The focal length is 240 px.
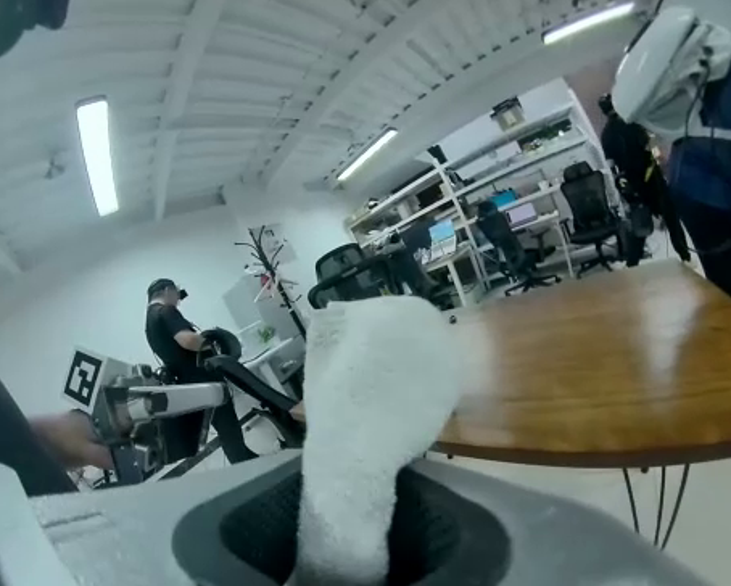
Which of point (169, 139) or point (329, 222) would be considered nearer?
point (169, 139)

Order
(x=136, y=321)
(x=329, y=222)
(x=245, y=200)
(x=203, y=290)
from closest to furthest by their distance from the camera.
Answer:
(x=136, y=321) < (x=203, y=290) < (x=245, y=200) < (x=329, y=222)

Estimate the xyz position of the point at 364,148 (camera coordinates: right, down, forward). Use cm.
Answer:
(0.9, -208.1, 332.2)

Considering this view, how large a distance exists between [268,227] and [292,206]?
69.0 cm

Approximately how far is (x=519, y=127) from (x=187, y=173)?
158.28 inches

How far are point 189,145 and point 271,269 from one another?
1.737m

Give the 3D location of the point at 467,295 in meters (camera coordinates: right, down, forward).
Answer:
(1.237, 0.010, 2.855)

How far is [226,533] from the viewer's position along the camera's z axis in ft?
0.140

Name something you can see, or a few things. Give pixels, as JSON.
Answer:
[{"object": "white cloth", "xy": [369, 433]}]

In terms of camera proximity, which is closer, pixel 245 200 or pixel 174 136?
pixel 174 136

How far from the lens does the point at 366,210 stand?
14.122 feet

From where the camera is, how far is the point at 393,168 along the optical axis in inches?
174.39

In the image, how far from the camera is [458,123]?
3.589 metres

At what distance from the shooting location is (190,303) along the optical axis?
237.8 cm

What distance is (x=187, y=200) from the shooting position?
8.957 feet

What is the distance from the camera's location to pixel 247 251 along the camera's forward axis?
304.3cm

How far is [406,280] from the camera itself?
283.3cm

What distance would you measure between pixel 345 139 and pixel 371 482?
3884 mm
